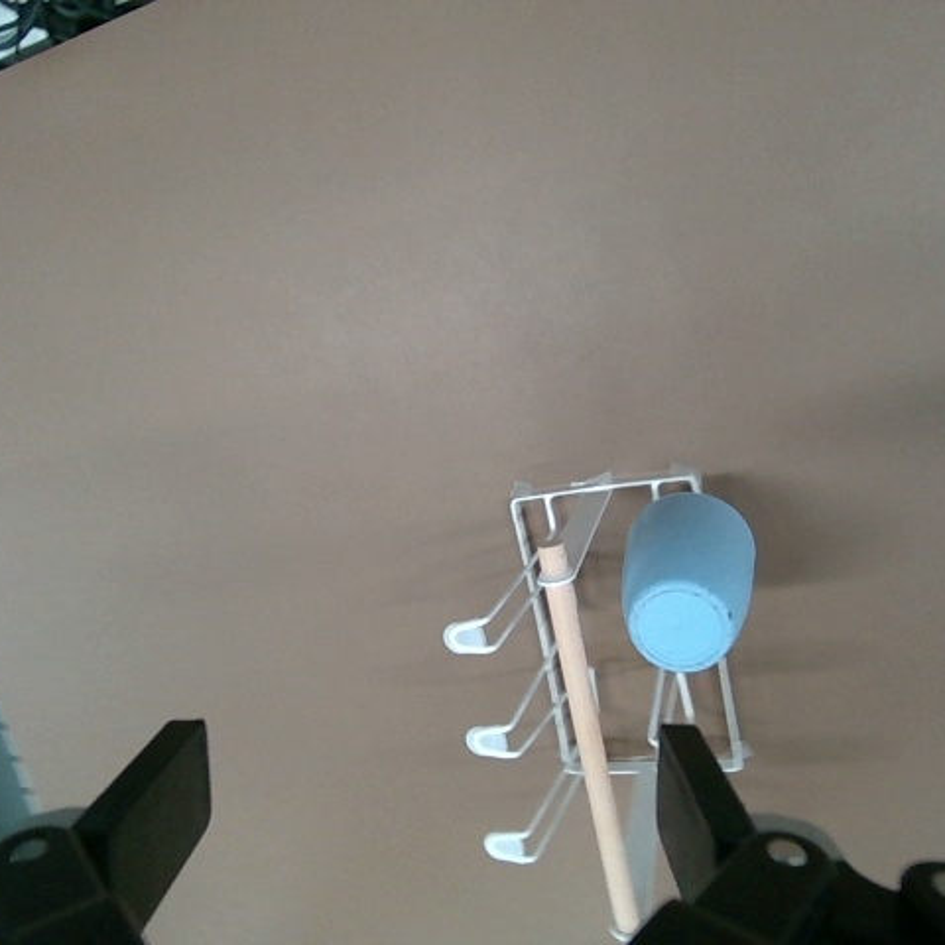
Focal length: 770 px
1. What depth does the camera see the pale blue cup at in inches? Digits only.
16.2
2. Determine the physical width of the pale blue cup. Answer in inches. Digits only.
2.6
